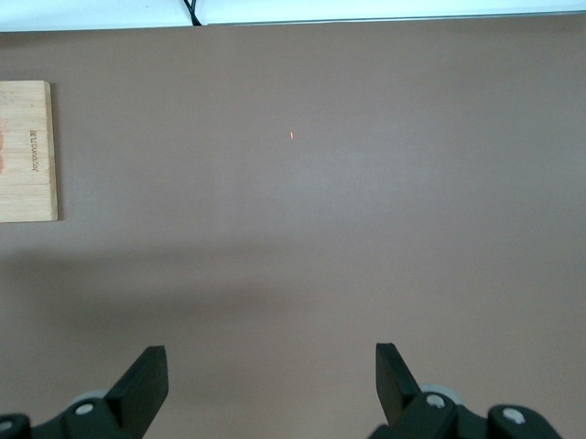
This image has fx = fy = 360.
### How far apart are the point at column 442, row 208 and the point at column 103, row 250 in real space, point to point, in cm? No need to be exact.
~60 cm

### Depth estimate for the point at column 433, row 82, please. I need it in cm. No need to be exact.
It's 61 cm away.

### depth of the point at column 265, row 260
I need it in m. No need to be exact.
That's 0.63 m.

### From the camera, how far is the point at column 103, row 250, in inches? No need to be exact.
That's 24 in.

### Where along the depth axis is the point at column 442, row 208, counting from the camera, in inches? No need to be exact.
Roughly 25 in.

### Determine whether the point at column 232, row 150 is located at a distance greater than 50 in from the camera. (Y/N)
N

